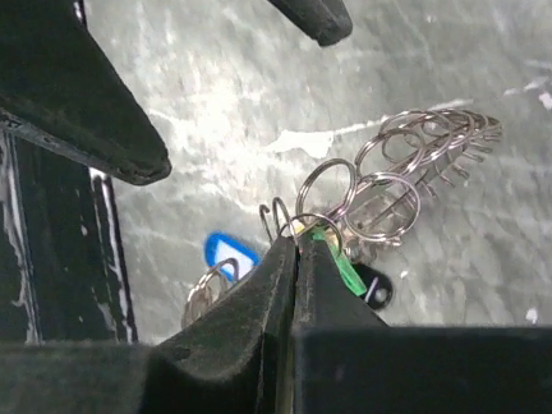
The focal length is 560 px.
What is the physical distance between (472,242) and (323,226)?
80mm

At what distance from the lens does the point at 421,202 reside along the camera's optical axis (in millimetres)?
294

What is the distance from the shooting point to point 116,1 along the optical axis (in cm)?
34.8

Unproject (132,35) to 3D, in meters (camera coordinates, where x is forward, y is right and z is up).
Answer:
(0.345, -0.088, 0.106)

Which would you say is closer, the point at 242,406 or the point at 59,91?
the point at 242,406

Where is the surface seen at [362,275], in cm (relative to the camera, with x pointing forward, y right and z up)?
(30.1, 4.7, -3.7)

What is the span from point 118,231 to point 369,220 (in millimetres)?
153

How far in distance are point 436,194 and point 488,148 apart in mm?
37

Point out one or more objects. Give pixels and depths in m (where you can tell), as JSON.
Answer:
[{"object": "black key", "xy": [376, 289], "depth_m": 0.299}, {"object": "green key", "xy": [341, 261]}]

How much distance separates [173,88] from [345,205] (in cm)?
12.6

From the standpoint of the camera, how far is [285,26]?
0.32 m

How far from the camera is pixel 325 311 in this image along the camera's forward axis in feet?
0.30

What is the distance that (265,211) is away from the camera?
318 mm

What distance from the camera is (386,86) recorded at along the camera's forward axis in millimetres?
300

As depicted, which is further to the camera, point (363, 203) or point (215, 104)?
point (215, 104)

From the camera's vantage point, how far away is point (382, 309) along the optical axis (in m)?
0.30

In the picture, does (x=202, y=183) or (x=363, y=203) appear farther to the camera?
(x=202, y=183)

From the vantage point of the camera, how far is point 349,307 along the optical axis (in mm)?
94
